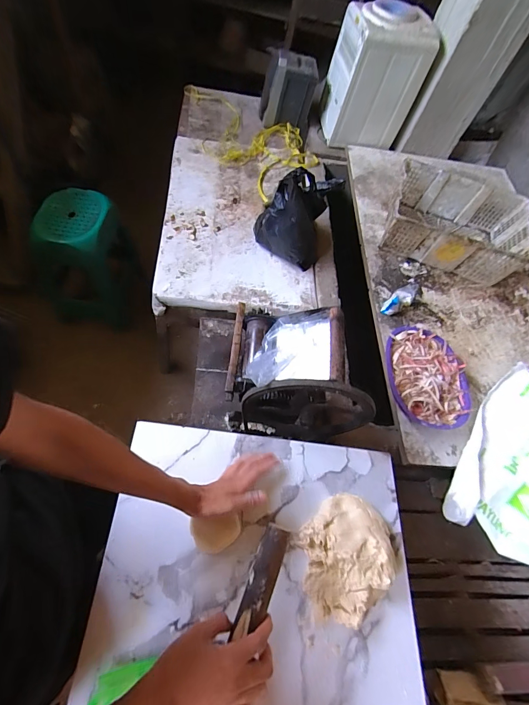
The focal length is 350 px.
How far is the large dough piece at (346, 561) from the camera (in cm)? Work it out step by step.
Edge pixels: (346, 493), (346, 627)
Real size ≈ 21.7 cm
Size in the image = 627 - 493 = 134 px
Distance = focal length × real size / size in the image = 350 × 21.7 / 134 = 56.7 cm
